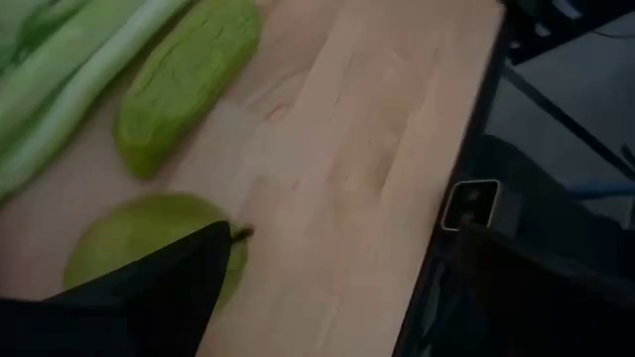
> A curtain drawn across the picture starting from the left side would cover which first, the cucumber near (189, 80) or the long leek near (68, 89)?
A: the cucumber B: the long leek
B: the long leek
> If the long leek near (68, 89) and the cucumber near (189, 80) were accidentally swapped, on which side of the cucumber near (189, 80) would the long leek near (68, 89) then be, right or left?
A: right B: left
A: right
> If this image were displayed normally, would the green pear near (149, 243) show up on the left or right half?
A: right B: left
B: left
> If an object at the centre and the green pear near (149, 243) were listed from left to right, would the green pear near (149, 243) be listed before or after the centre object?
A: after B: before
B: before
